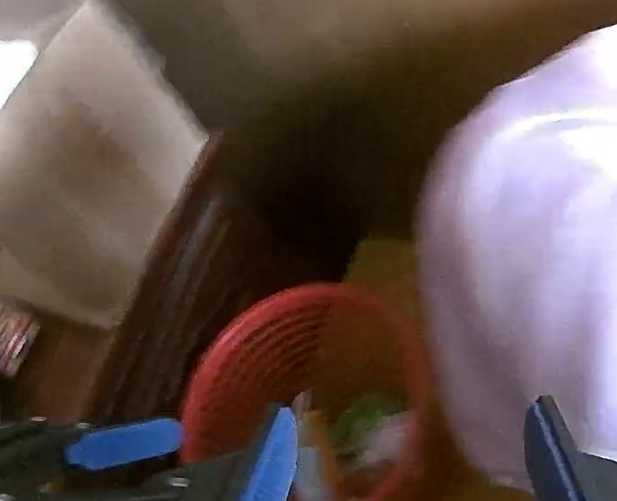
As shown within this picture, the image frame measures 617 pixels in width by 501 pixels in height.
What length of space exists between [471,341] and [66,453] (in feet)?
0.612

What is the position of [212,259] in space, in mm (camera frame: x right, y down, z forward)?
(-94, 8, 533)

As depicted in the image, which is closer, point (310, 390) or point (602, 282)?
point (602, 282)

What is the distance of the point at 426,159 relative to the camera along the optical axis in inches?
20.38

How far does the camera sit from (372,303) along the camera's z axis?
1.387 feet

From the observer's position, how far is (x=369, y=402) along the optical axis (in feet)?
1.693

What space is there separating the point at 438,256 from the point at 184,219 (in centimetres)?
30.5

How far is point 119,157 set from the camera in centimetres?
41.2

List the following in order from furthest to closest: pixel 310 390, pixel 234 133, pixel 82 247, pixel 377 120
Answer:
pixel 234 133, pixel 310 390, pixel 377 120, pixel 82 247

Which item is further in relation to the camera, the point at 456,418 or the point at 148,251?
the point at 148,251

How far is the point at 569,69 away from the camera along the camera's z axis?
0.706 ft

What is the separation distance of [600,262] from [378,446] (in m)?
0.372

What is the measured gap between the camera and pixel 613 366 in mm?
142

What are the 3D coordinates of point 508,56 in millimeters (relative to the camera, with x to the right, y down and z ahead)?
(143, -146, 370)

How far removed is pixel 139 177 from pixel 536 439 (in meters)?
0.392

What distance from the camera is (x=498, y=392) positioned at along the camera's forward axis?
0.233 m

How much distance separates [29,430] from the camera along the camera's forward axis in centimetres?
21.0
